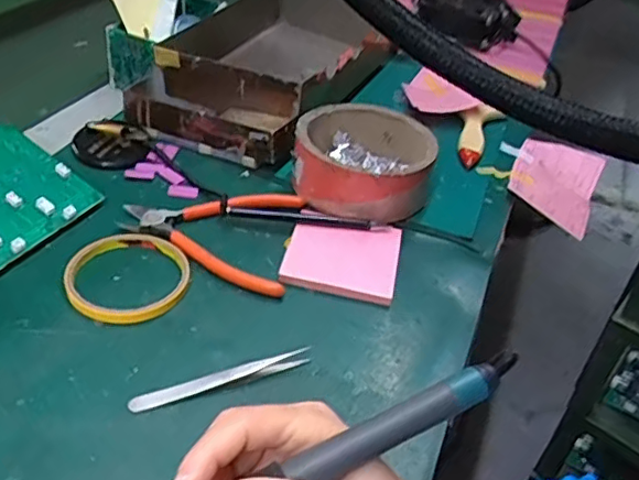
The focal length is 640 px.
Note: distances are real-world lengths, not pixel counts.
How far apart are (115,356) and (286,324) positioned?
11.4 centimetres

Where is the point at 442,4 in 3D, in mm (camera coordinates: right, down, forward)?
(163, -312, 845)

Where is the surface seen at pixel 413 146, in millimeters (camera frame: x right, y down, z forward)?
(84, -83, 571)

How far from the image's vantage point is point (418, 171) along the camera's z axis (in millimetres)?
508

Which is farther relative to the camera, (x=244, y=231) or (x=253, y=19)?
(x=253, y=19)

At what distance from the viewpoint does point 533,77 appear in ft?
2.72

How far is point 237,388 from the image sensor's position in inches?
15.20

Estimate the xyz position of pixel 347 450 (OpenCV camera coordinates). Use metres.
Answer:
(0.010, 0.076, 0.229)

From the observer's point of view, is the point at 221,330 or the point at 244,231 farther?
the point at 244,231

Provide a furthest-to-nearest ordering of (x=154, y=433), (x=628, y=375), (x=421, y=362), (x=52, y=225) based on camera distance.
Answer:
(x=628, y=375), (x=52, y=225), (x=421, y=362), (x=154, y=433)

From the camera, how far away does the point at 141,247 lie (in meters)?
0.48

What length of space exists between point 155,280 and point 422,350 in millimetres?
193

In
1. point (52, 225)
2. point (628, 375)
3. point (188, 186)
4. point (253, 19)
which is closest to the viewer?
point (52, 225)

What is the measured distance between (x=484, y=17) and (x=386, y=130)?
334mm

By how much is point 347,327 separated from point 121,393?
0.15 m

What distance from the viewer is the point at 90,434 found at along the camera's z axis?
356 mm

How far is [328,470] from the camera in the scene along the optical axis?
0.738ft

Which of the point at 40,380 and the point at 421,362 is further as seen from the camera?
the point at 421,362

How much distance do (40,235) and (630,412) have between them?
0.55 m

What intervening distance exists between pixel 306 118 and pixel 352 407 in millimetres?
266

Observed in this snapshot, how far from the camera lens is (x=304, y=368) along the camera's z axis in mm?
410

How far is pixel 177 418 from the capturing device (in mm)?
366

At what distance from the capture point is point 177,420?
1.199 feet
